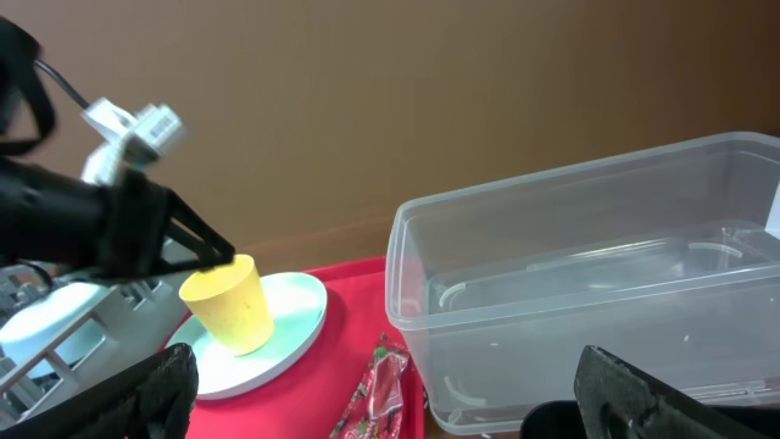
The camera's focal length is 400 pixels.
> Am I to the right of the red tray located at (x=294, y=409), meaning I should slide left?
Yes.
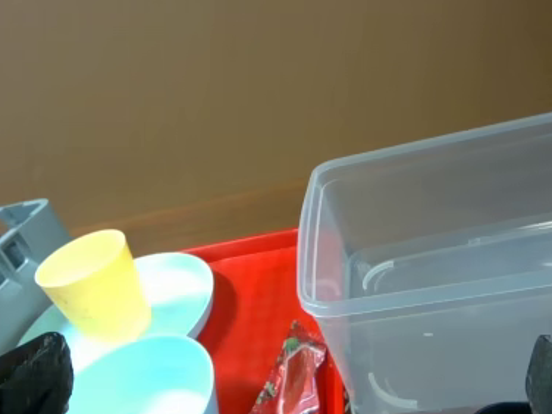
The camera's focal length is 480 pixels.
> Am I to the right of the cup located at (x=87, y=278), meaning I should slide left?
Yes.
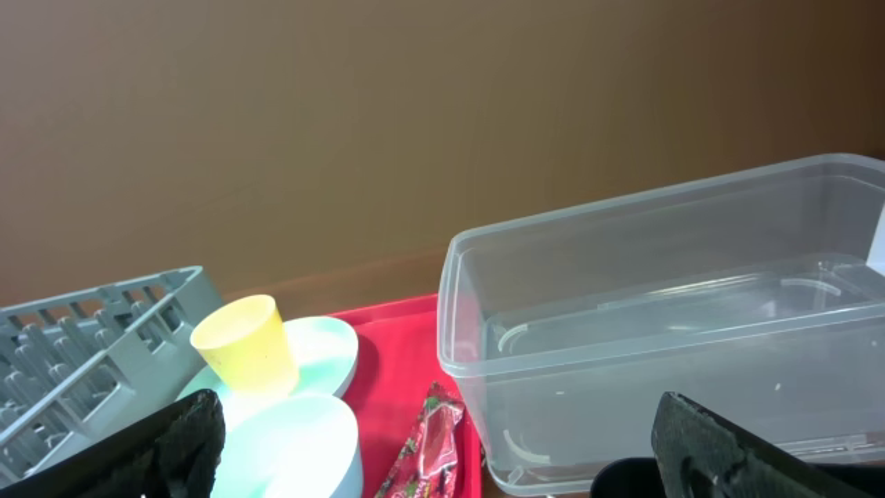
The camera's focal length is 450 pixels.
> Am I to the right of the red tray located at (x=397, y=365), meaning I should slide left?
Yes.
